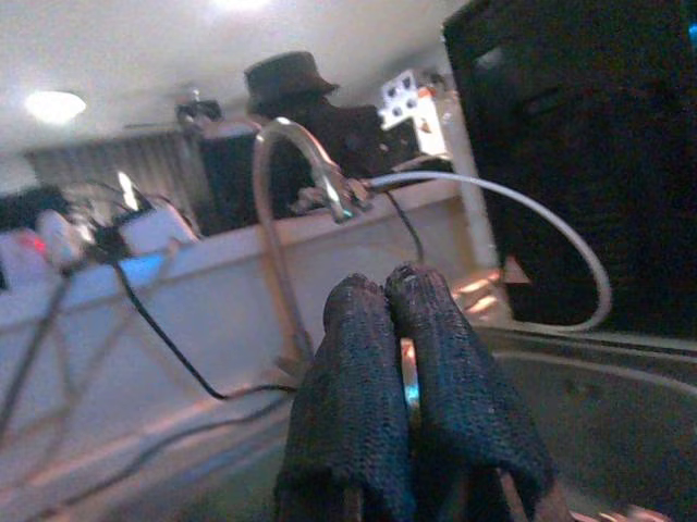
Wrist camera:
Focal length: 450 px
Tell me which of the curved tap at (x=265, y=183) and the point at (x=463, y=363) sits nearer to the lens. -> The point at (x=463, y=363)
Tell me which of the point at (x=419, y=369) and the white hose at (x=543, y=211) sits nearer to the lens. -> The point at (x=419, y=369)
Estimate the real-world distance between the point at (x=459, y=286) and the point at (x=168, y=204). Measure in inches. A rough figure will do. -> 19 inches
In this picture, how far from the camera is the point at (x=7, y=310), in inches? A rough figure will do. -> 17 inches
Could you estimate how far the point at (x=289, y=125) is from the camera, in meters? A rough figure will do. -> 0.42 meters
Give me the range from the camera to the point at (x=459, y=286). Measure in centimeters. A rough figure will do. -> 76 centimeters
